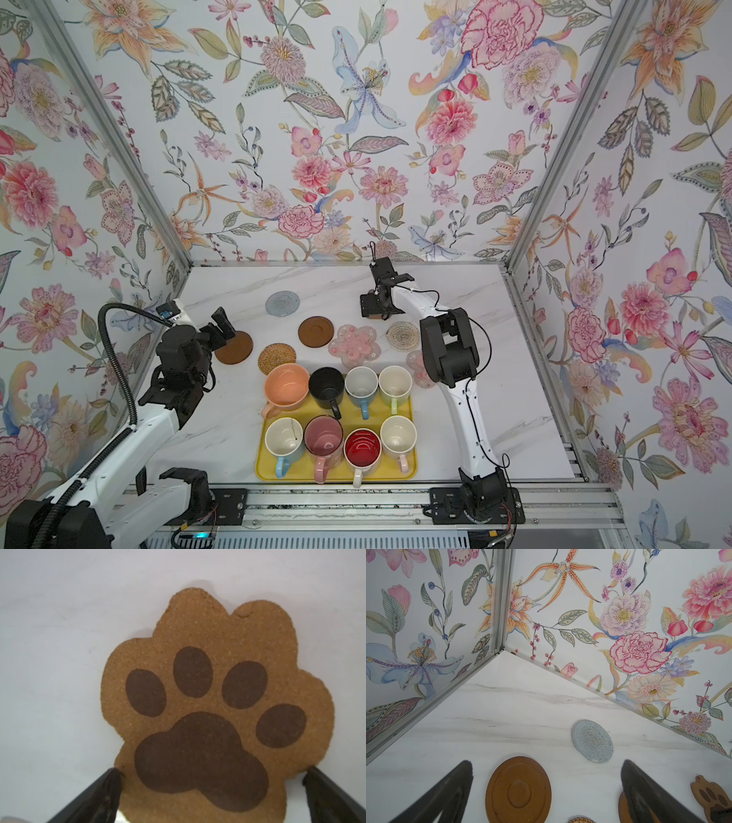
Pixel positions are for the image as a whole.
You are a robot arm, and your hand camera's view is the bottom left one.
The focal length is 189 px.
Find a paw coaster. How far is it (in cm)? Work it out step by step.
Location: (211, 692)
Edges: (100, 699), (329, 741)
Size in pixels = √((329 − 100)² + (741 − 699)²) = 233 px
Physical size ≈ 11.6 cm
Depth = focal length × physical size / size in pixels = 189 × 11.6 / 233 = 9.4 cm
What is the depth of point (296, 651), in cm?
9.1
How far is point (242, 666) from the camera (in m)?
0.093
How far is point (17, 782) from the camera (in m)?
0.109
